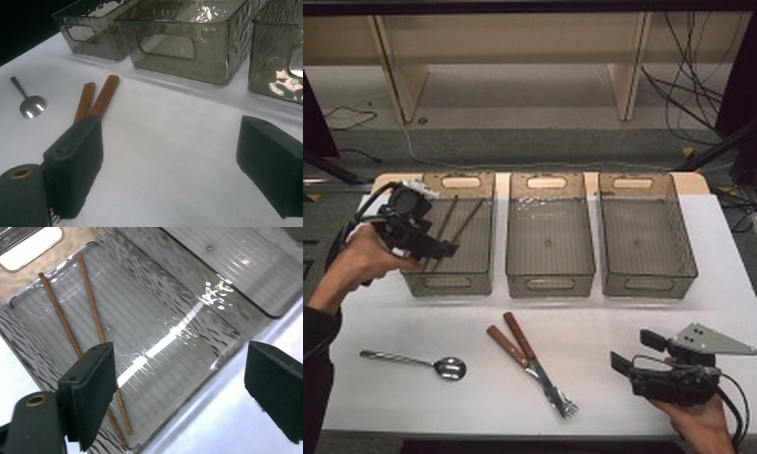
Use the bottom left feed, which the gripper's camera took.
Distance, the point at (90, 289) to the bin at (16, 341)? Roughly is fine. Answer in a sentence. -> The 3D distance between the point at (90, 289) and the bin at (16, 341) comes to 11 cm.
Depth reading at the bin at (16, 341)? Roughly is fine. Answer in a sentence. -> Seen from the camera, the bin at (16, 341) lies at a depth of 21 cm.
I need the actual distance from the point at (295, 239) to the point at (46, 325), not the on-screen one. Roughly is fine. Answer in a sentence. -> The estimated distance from the point at (46, 325) to the point at (295, 239) is 36 cm.
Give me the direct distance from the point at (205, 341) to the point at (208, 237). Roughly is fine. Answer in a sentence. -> The real-world distance between the point at (205, 341) and the point at (208, 237) is approximately 16 cm.
